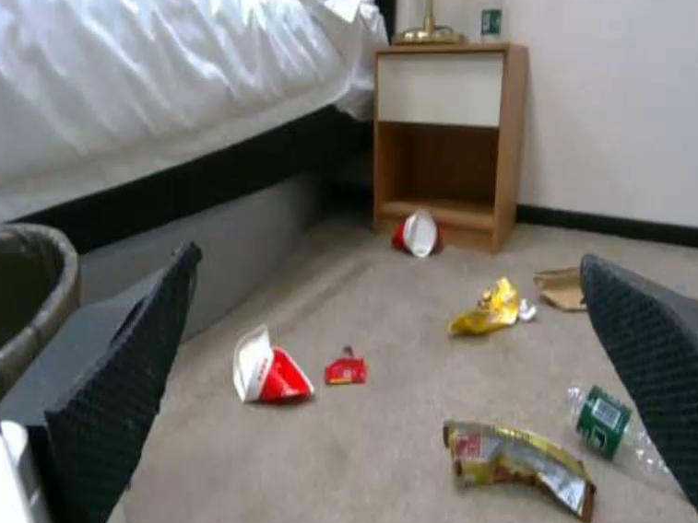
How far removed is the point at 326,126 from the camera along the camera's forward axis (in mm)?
1208

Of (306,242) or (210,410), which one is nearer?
(210,410)

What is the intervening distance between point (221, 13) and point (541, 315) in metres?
0.768

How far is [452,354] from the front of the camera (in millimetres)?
812

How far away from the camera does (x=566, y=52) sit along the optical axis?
125.9 cm

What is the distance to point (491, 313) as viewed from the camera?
0.884 meters

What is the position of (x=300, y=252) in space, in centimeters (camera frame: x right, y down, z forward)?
(-13.6, -1.8, 126.5)

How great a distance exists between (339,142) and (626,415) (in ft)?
2.980

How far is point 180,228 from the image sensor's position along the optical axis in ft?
2.781

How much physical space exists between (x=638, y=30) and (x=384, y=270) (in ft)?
2.700

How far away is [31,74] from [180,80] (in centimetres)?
22.3

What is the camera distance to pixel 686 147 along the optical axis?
1.173 meters

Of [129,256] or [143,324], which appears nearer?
[143,324]

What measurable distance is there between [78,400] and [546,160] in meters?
1.461

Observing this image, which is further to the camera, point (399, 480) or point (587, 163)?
point (587, 163)

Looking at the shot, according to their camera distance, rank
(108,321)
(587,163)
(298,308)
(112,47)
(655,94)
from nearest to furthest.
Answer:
(108,321) < (112,47) < (298,308) < (655,94) < (587,163)

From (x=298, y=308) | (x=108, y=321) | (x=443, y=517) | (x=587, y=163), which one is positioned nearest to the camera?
(x=108, y=321)

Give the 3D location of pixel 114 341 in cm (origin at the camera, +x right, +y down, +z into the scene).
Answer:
(-4.4, 1.1, 8.4)

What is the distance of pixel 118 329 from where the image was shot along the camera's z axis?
88 mm

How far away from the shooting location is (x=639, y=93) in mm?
1197

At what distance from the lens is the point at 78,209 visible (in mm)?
673

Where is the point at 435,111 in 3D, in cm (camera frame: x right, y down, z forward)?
(22.9, -29.6, 118.8)

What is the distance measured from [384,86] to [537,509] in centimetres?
93.3
